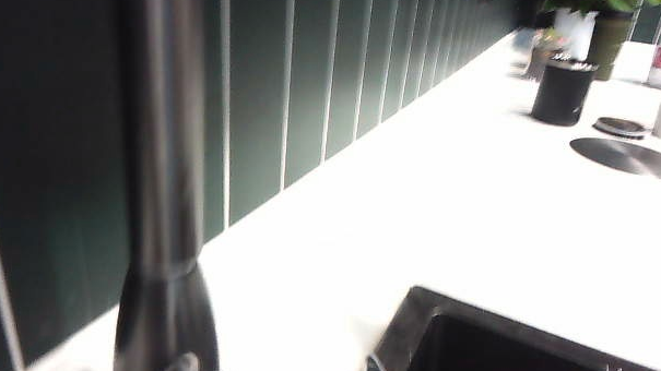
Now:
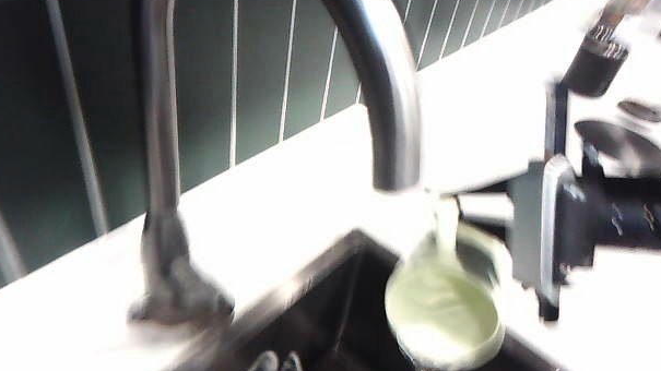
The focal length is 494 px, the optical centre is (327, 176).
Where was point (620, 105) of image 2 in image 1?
[595, 127]
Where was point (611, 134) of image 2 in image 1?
[612, 146]
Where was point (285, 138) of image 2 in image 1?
[286, 186]
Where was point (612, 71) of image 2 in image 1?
[584, 87]
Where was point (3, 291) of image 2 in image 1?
out of view
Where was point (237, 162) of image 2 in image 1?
[232, 222]
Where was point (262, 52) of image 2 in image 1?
[259, 36]
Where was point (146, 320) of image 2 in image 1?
out of view
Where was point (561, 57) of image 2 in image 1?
[512, 97]
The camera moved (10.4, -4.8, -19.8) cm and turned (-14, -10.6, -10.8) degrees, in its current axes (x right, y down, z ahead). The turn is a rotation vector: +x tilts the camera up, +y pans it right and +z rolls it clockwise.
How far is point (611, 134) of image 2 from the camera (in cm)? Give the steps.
In image 1: (612, 146)
Lens distortion: small
Without the rotation = (612, 146) rotated by (14, 10.6, 10.8) degrees = (777, 82)
Disparity in x = 777 - 611 = 166 px
Pixels from centre = 777 - 327 = 450 px
Depth = (focal length * move right - pixels from centre * move ahead) / disparity = (494 * 10.4 - 450 * (-19.8)) / 166 = (5137.6 - (-8910)) / 166 = 14047.6 / 166 = 84.6 cm
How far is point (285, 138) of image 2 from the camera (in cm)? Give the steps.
In image 1: (286, 186)
Lens distortion: small
Without the rotation = (286, 186) rotated by (14, 10.6, 10.8) degrees = (388, 64)
Disparity in x = 388 - 285 = 103 px
Pixels from centre = 388 - 327 = 61 px
Depth = (focal length * move right - pixels from centre * move ahead) / disparity = (494 * 10.4 - 61 * (-19.8)) / 103 = (5137.6 - (-1207.8)) / 103 = 6345.4 / 103 = 61.6 cm
